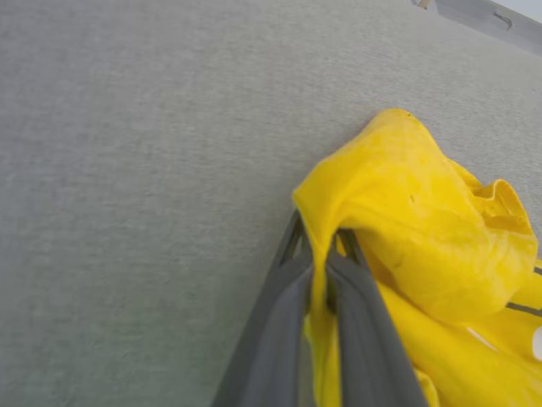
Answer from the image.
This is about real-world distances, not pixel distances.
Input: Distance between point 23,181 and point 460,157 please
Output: around 22.8 cm
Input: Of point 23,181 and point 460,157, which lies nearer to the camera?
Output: point 23,181
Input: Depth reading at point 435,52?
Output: around 24.1 cm
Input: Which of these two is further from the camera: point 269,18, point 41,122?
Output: point 269,18
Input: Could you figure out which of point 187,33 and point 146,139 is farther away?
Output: point 187,33
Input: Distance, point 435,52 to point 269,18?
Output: around 13.4 cm
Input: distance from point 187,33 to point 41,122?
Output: around 8.5 cm
